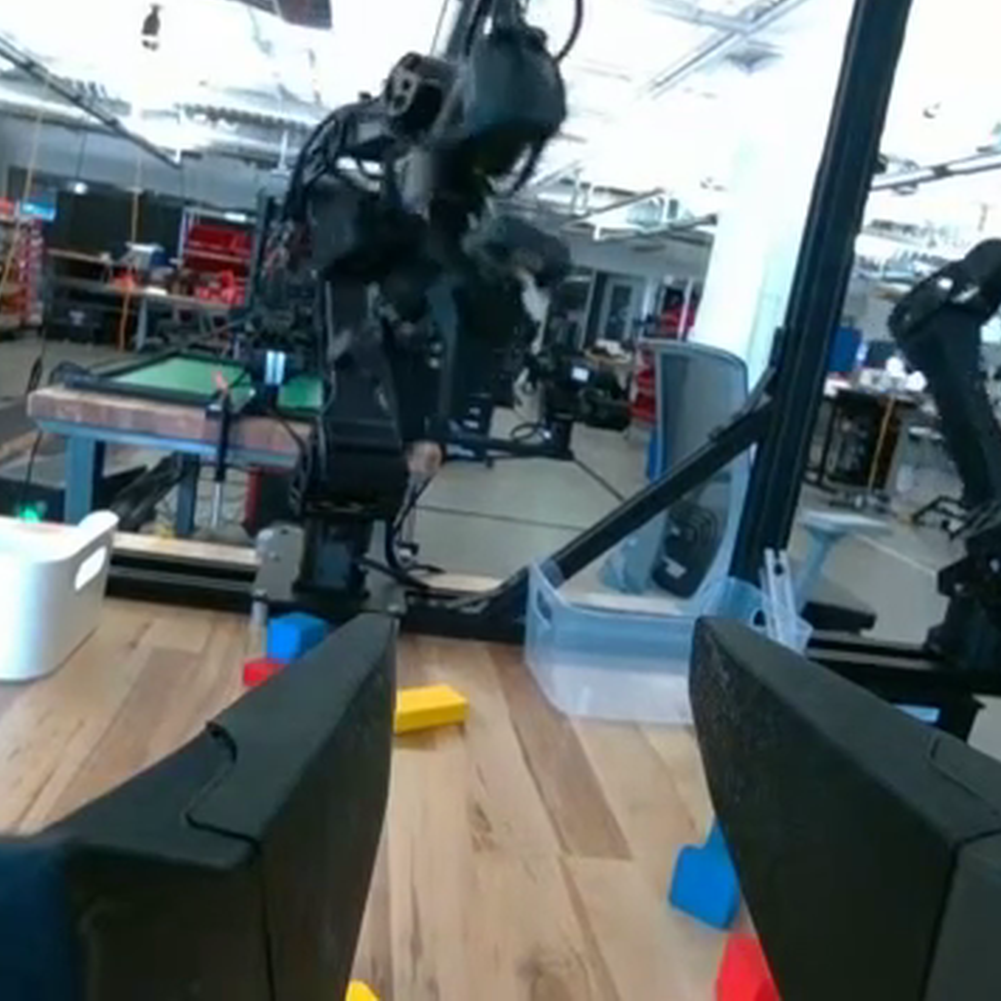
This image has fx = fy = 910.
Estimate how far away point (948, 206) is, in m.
4.423
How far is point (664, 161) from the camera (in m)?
4.381
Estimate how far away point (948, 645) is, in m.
0.867
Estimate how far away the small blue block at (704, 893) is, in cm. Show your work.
Physical size ~ 3.3 cm
Edges: (700, 919), (713, 850)
Size in pixels = sqrt((713 - 700)**2 + (919 - 850)**2) = 70 px
Depth = focal length * physical size / size in pixels = 910 * 3.3 / 70 = 42.9 cm
